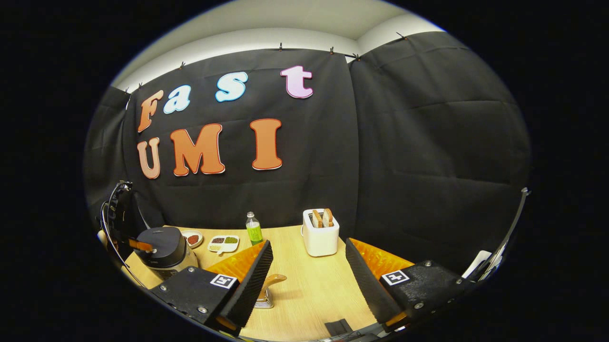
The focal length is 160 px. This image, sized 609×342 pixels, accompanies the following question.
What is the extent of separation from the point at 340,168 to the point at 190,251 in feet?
2.996

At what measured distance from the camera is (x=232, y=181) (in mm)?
764

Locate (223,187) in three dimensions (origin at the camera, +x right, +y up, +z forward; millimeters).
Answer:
(-459, -81, 756)

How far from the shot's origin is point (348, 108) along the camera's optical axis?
84.9cm

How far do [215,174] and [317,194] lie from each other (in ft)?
1.982

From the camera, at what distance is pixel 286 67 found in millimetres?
718

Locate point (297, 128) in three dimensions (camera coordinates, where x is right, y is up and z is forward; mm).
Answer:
(-45, 286, 803)

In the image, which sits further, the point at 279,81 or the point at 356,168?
the point at 356,168

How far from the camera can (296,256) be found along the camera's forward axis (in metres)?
0.535

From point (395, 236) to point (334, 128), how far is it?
0.787 metres

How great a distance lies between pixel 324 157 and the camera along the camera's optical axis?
864 millimetres

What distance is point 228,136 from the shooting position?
71.7 cm

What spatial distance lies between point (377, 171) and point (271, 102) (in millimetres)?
739

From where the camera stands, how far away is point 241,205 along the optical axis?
0.796 m

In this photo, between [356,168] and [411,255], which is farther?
[356,168]

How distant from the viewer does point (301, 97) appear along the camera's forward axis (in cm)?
77.7

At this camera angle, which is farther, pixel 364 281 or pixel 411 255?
pixel 411 255
